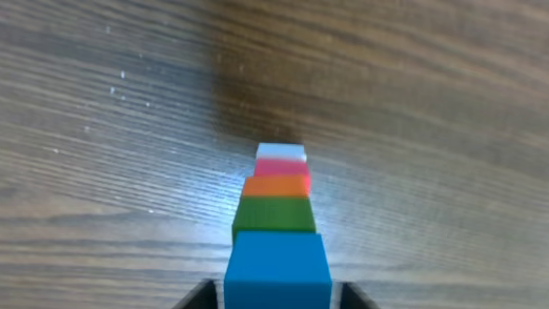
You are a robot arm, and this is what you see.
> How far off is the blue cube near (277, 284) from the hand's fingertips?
Approximately 1.9cm.
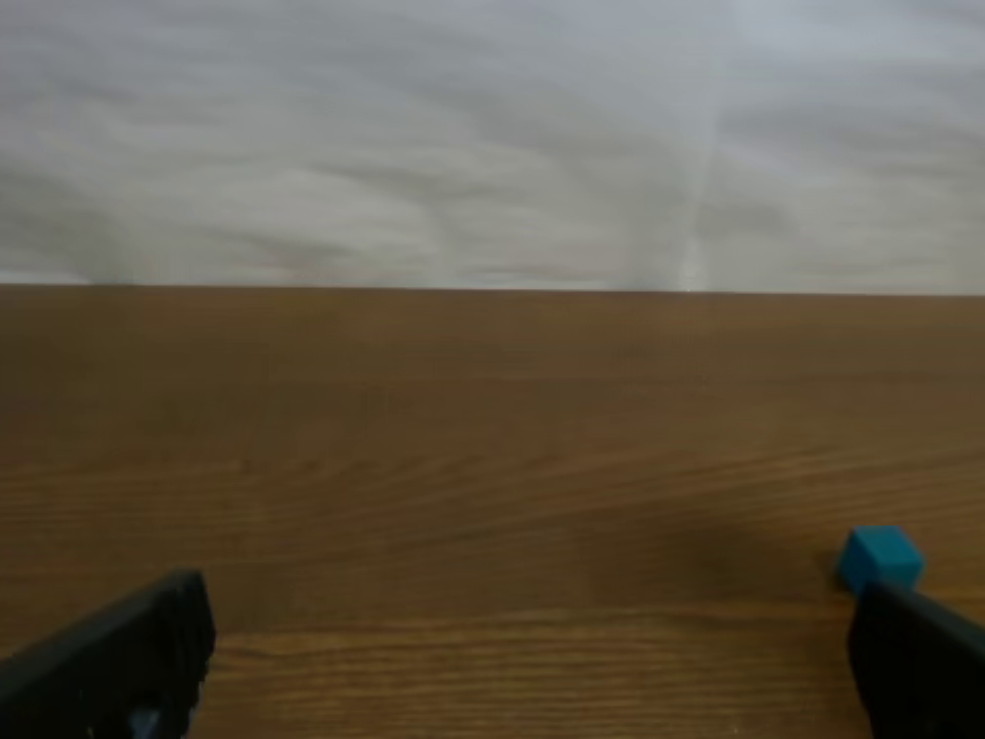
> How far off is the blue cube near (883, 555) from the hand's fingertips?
Approximately 29.4cm.
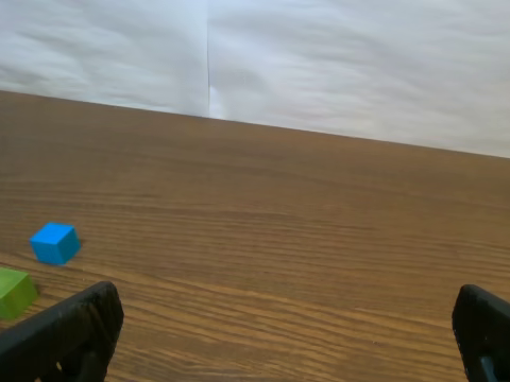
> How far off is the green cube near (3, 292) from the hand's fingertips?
Approximately 26.7cm.
